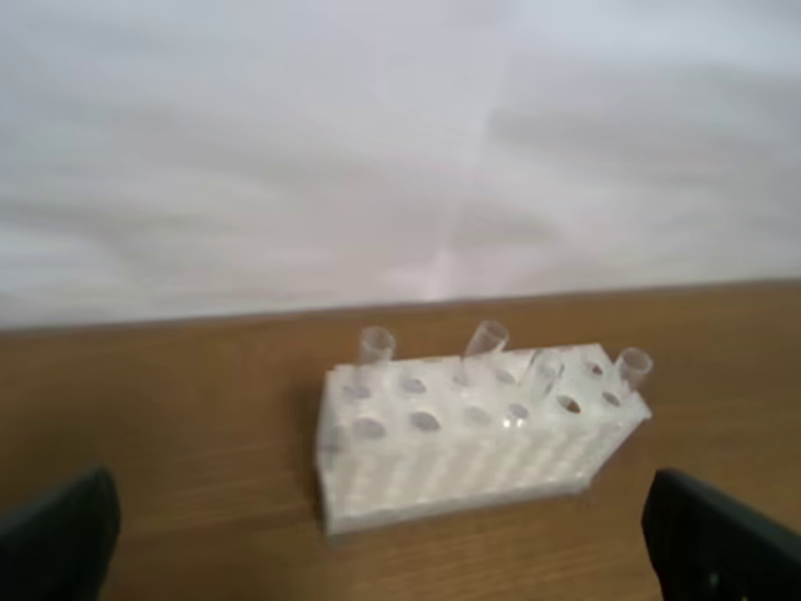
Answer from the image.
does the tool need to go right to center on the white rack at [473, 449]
yes
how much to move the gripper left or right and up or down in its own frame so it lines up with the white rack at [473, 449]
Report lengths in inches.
1.7 right, then 5.1 down
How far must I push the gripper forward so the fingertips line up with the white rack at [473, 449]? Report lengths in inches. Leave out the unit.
6.3
